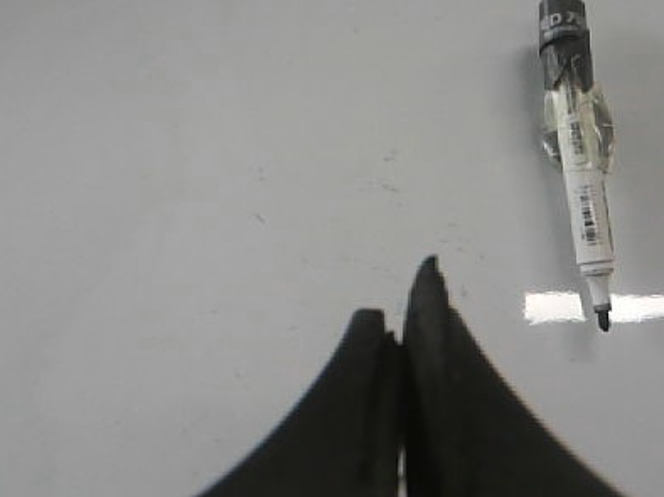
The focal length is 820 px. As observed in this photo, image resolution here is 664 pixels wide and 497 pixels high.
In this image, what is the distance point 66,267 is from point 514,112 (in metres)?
0.204

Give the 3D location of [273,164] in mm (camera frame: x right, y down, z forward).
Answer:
(-25, -37, 362)

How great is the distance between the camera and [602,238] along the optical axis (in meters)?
0.314

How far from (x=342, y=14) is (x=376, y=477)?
0.315 meters

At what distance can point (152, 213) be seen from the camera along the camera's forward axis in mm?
367

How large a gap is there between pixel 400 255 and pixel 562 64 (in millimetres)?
103

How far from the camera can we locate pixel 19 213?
1.235 feet

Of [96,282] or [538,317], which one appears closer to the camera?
[538,317]

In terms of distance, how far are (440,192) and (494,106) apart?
0.045 metres

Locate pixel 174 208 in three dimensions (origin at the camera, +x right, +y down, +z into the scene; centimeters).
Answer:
(-6.8, -1.8, 36.6)

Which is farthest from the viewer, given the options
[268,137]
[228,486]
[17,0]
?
[17,0]

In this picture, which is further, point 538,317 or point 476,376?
point 538,317

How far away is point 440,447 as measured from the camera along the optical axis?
8.7 centimetres

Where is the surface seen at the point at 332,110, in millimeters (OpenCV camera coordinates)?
(0, -61, 361)

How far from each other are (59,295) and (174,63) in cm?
11.2

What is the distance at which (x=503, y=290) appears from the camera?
34.0cm

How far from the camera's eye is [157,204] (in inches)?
14.48

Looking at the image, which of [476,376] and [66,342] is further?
[66,342]

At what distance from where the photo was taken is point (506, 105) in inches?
13.76

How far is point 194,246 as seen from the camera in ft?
1.189

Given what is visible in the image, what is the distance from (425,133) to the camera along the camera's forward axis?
1.160ft

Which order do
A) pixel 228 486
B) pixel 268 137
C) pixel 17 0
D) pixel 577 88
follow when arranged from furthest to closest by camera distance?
pixel 17 0
pixel 268 137
pixel 577 88
pixel 228 486

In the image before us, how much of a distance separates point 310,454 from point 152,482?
28.8 cm
